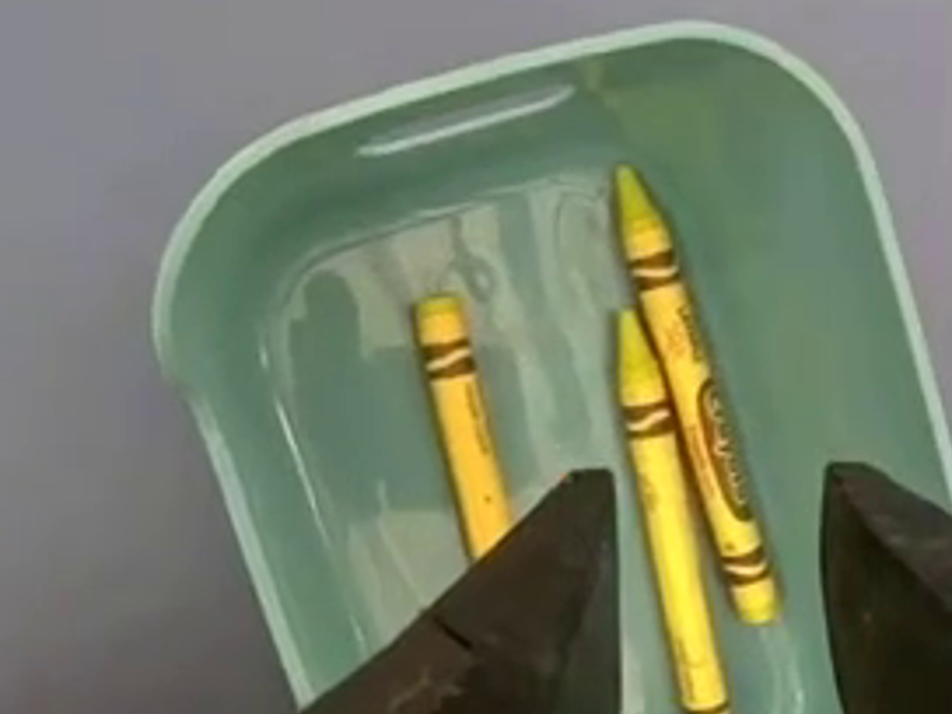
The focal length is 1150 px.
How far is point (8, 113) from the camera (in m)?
0.186
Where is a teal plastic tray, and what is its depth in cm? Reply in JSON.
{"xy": [425, 190], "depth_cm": 20.2}
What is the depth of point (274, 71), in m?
0.199
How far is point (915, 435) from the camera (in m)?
0.174
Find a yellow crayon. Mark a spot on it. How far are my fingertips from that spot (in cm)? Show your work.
Where the fingertips would meet: pixel (716, 546), depth: about 10.9 cm
Yellow crayon: pixel (652, 257), depth: about 21.0 cm
Ahead = object depth - fingertip depth = 21.0 - 10.9 = 10.1 cm
Right of the fingertips: about -0.2 cm
Down from the fingertips: about -3.6 cm
Total distance = sqrt(ahead^2 + right^2 + down^2) = sqrt(10.1^2 + (-0.2)^2 + (-3.6)^2) = 10.7 cm
